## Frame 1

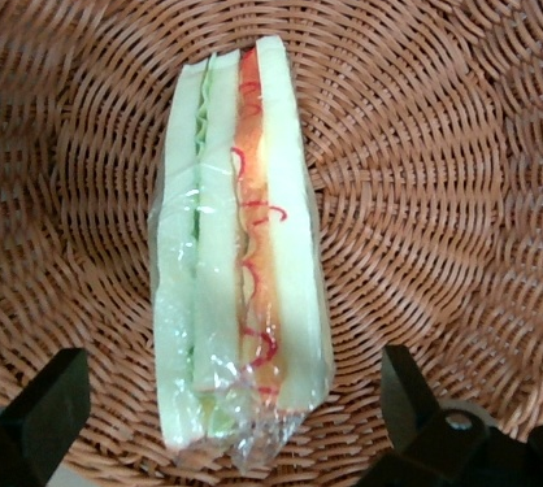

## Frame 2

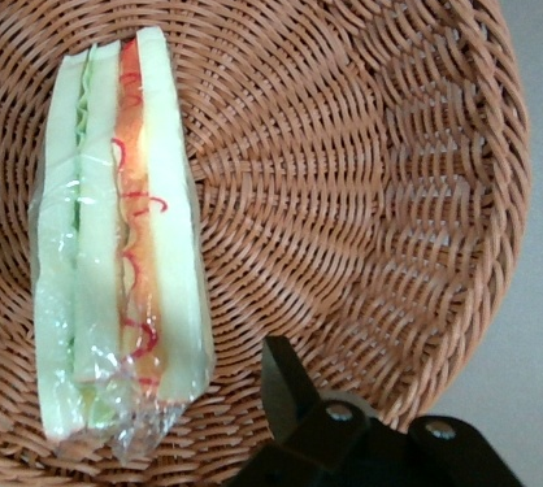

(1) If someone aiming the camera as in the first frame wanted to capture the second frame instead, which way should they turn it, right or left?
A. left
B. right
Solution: B
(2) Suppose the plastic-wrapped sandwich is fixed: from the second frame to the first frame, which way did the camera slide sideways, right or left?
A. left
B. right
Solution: A
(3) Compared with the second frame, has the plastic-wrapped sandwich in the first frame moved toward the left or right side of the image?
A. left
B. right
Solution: B
